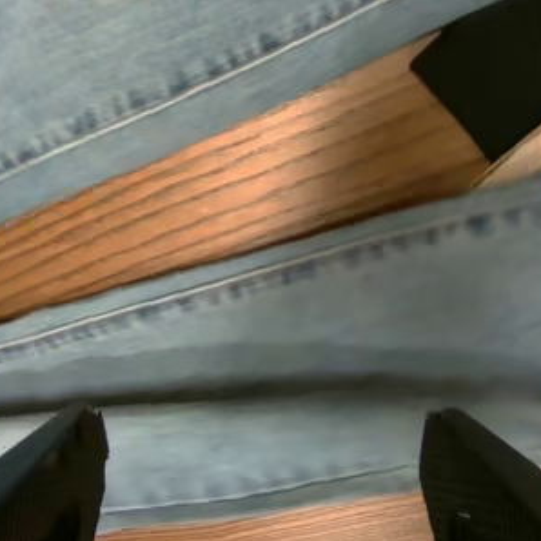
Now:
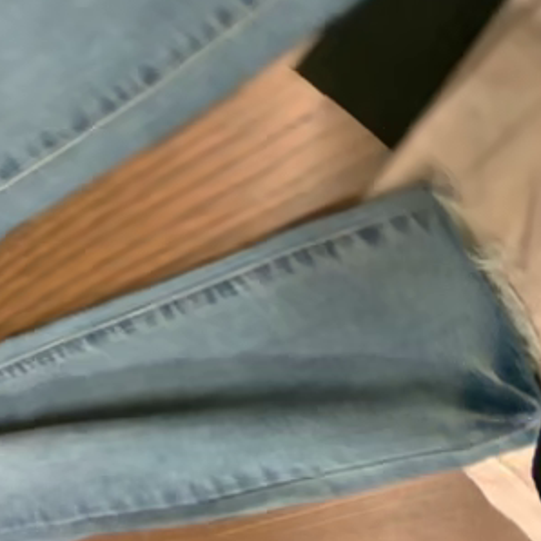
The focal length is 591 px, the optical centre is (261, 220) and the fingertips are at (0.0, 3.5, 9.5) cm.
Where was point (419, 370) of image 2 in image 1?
[505, 365]
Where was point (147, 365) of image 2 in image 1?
[202, 348]
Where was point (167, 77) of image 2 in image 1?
[290, 46]
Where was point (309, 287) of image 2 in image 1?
[399, 274]
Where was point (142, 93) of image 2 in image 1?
[257, 60]
